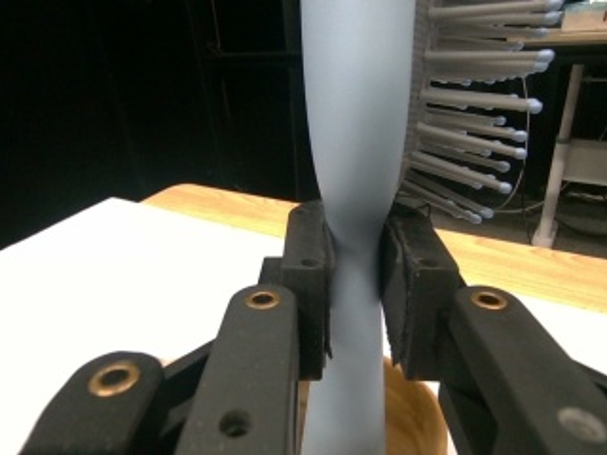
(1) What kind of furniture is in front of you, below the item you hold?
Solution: A table with a wooden edge
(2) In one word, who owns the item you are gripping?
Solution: Can't tell
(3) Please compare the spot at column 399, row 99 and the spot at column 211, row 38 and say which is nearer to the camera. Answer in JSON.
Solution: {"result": "spot at column 399, row 99"}
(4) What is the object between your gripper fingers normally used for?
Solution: Brushing hair
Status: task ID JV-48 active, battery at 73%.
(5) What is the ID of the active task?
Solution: The active task ID is JV-48.
